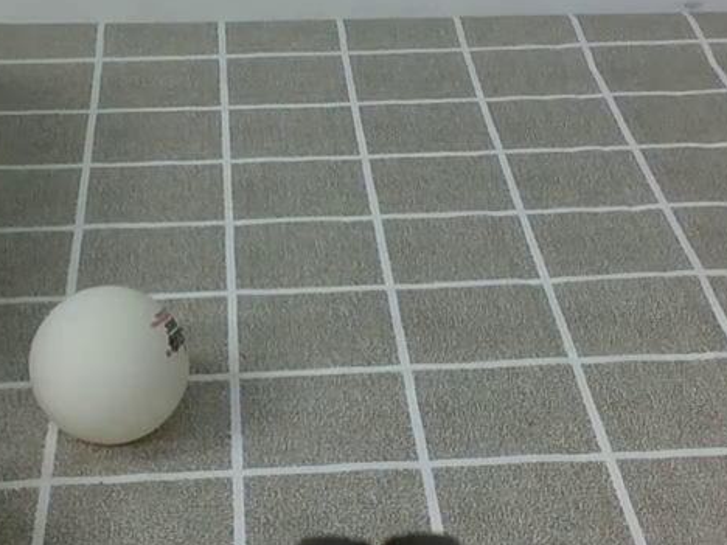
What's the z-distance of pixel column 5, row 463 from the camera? 36.8 cm
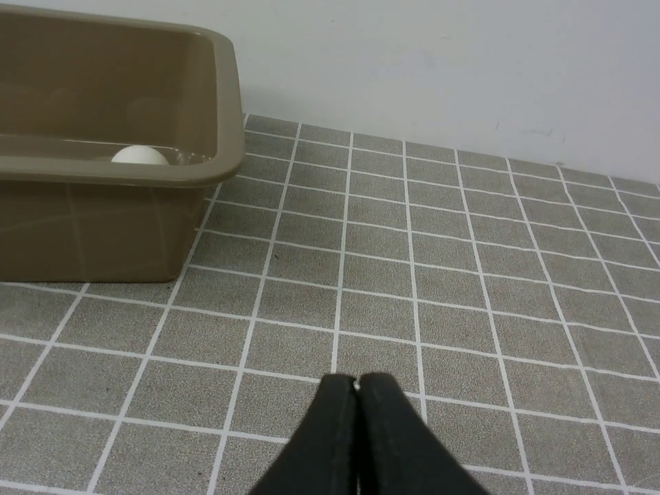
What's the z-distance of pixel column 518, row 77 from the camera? 54.8 cm
